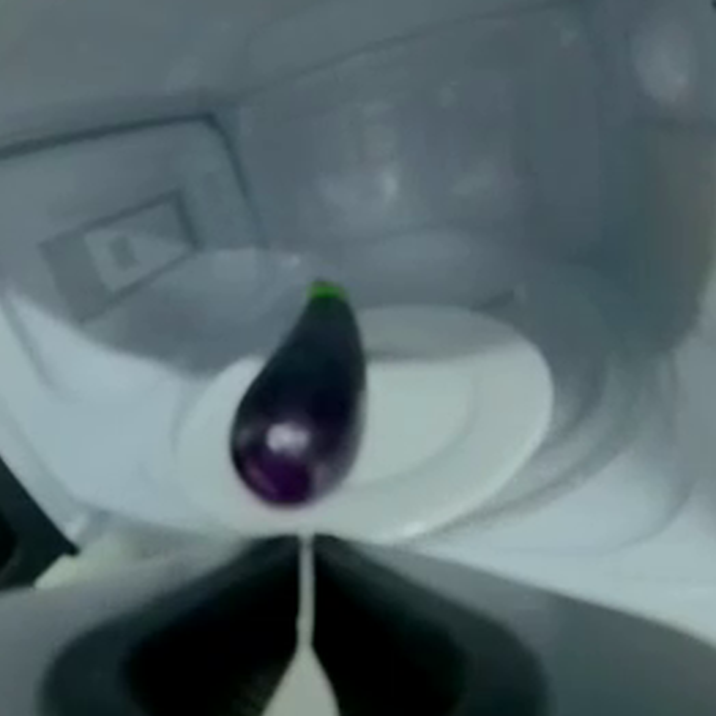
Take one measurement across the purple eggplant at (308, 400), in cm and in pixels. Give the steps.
Actual size ≈ 3.8 cm
Endpoints: (260, 371), (361, 432)
Apparent size = √((361 − 260)² + (432 − 371)²) = 118 px
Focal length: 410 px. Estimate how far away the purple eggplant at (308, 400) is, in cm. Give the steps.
Distance from the camera = focal length × actual size ÷ apparent size = 410 × 3.8 ÷ 118 = 13.2 cm
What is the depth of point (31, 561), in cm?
17.5
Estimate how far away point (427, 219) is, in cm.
29.0
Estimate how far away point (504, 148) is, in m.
0.239
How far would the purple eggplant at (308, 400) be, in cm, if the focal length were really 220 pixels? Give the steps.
Distance from the camera = focal length × actual size ÷ apparent size = 220 × 3.8 ÷ 118 = 7.1 cm
